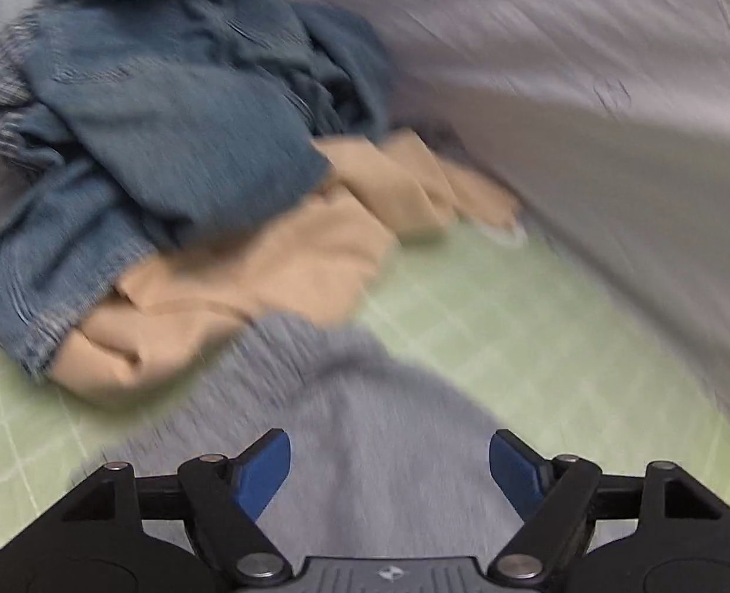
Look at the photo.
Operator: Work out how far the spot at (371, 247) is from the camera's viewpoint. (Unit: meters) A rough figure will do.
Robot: 0.36 m
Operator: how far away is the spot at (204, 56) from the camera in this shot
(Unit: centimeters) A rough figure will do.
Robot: 35 cm
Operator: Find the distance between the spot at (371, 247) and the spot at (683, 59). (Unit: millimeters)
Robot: 337 mm
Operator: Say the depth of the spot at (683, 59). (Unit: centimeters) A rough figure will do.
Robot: 27 cm
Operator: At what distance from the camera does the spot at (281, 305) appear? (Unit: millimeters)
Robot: 304 mm
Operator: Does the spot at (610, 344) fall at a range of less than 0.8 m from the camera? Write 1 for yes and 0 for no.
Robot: 1
